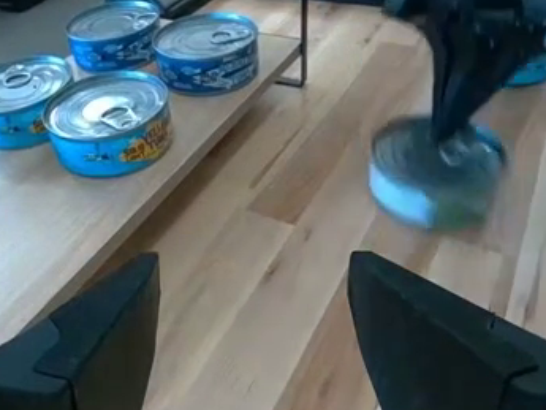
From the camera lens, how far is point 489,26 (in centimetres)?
32.8

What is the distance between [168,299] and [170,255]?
0.118 ft

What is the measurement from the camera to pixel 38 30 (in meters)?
2.71

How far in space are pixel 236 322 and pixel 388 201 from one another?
135mm

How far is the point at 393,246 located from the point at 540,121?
0.625ft

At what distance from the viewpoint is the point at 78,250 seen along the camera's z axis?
0.917 feet

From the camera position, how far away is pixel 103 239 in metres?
0.29

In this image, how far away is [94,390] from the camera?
6.3 centimetres

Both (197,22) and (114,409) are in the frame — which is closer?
(114,409)

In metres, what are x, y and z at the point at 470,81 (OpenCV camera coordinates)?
(0.129, -0.081, 0.351)

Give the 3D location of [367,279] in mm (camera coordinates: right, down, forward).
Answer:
(17, 14, 98)

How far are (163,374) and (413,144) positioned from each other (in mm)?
230

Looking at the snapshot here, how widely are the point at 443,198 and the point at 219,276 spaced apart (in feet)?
0.49

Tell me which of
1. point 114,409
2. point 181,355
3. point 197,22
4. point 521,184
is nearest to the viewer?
point 114,409

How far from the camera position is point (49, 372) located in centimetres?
5.7

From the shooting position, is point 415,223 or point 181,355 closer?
point 181,355

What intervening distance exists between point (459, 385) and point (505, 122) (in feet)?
1.32

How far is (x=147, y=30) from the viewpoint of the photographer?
428 millimetres

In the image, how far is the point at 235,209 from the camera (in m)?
0.37

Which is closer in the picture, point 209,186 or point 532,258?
point 532,258

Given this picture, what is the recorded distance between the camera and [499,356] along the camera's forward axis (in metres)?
0.07

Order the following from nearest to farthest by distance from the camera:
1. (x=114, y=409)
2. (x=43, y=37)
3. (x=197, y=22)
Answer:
(x=114, y=409) → (x=197, y=22) → (x=43, y=37)

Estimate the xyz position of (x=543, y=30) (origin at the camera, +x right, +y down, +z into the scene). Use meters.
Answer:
(0.164, -0.106, 0.328)
